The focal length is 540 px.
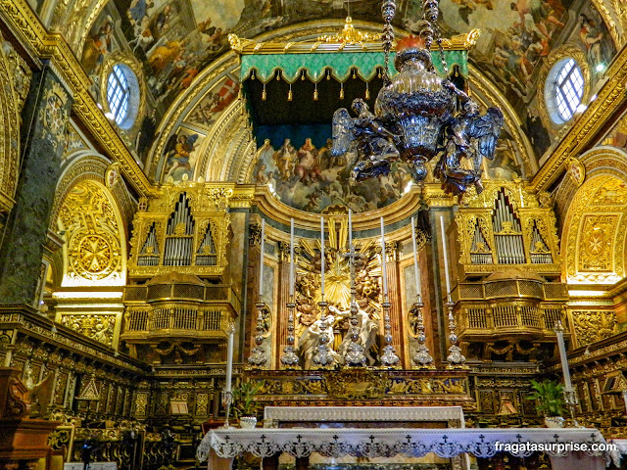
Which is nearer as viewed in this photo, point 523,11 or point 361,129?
point 361,129

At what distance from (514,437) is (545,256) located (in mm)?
8461

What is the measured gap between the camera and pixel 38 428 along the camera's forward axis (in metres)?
4.82

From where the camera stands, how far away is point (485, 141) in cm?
654

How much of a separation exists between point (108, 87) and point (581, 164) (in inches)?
406

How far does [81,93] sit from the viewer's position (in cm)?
1024

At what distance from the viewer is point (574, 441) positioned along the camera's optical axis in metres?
4.33

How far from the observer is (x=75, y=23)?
978cm

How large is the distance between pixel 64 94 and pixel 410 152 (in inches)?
267

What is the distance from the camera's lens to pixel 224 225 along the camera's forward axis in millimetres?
12445

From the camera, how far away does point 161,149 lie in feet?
45.8

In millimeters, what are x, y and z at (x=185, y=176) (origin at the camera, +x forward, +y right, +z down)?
(14062, -3353, -1529)

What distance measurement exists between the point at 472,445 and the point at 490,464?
153 cm

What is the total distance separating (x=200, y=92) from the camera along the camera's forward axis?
14.5m

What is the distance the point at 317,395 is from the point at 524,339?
6.01 metres

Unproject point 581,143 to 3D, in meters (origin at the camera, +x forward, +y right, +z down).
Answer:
(11.22, 5.61, -1.92)

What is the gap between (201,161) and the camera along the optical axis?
46.2 feet

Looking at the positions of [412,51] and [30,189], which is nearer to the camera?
[412,51]

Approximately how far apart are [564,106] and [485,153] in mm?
6932

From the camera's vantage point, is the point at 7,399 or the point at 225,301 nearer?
the point at 7,399

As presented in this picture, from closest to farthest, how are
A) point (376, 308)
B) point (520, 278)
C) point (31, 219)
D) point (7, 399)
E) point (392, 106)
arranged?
point (7, 399) < point (392, 106) < point (31, 219) < point (520, 278) < point (376, 308)

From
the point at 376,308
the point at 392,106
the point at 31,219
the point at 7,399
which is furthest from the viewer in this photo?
the point at 376,308

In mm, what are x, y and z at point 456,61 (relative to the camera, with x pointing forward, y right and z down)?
(8680, 2307, -2815)
